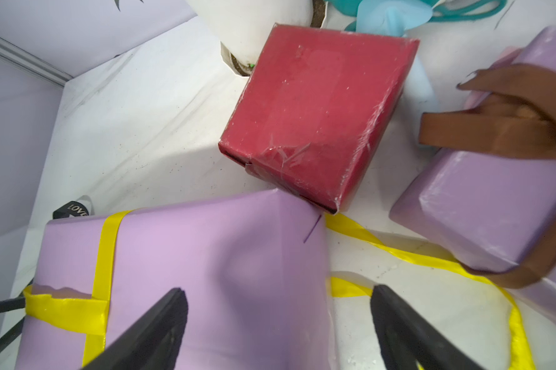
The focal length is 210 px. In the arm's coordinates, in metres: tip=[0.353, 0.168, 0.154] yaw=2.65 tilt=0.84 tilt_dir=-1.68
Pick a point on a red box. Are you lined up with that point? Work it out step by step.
Red box: pixel (306, 127)
Spot straight below the gripper: (285, 294)
Offset right in the picture: about 0.002 m
Offset up in the picture: about 0.110 m
Picture right, in the arm's axes = (cos(yaw), sin(yaw)) = (cos(2.65), sin(2.65)) = (-0.882, 0.472)
Picture up, in the arm's axes = (-sin(yaw), cos(yaw)) = (-0.472, -0.882)
Move = offset right * picture right + offset up * picture up = 0.002 * (-0.882, 0.472) + 0.110 * (-0.472, -0.882) = (-0.054, -0.096) m
New position = tip + move = (0.353, 0.168) + (-0.054, -0.096) = (0.299, 0.072) m
Distance to move = sqrt((-0.054)^2 + (-0.096)^2) = 0.110 m
Lined up (within 0.02 m)? 0.110 >= 0.02, so no
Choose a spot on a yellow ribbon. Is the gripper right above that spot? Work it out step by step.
Yellow ribbon: pixel (339, 223)
Spot straight below the gripper: (285, 294)
Offset right in the picture: about 0.014 m
Offset up in the picture: about 0.043 m
Picture right, in the arm's axes = (cos(yaw), sin(yaw)) = (cos(2.65), sin(2.65)) = (-0.882, 0.472)
Picture up, in the arm's axes = (-sin(yaw), cos(yaw)) = (-0.472, -0.882)
Move = offset right * picture right + offset up * picture up = 0.014 * (-0.882, 0.472) + 0.043 * (-0.472, -0.882) = (-0.033, -0.031) m
New position = tip + move = (0.353, 0.168) + (-0.033, -0.031) = (0.320, 0.137) m
Distance to move = sqrt((-0.033)^2 + (-0.031)^2) = 0.045 m
Lined up (within 0.02 m)? 0.045 >= 0.02, so no
